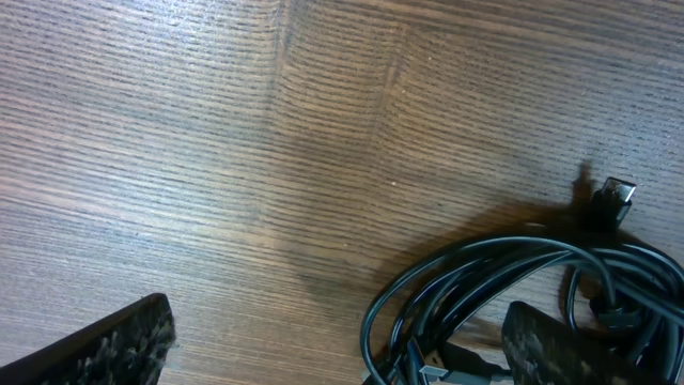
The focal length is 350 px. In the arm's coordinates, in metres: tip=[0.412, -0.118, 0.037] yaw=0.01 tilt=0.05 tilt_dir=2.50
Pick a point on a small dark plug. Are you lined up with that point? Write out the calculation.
Small dark plug: pixel (615, 195)
Spot straight below the gripper: (345, 227)
Gap right in the image ≈ 0.094 m
Gap up in the image ≈ 0.022 m
Image right, in the arm's axes = (cos(yaw), sin(yaw)) = (cos(0.01), sin(0.01)) = (1.000, 0.010)
Image up, in the arm's axes = (-sin(yaw), cos(yaw)) = (-0.010, 1.000)
Move = gap right × image right + gap up × image up = 0.094 × (1.000, 0.010) + 0.022 × (-0.010, 1.000) = (0.094, 0.023) m
New position = tip + move = (0.412, -0.118) + (0.094, 0.023) = (0.506, -0.095) m
Distance to move = √(0.094² + 0.023²) = 0.097 m
Lined up (within 0.02 m)? 0.097 ≥ 0.02, so no
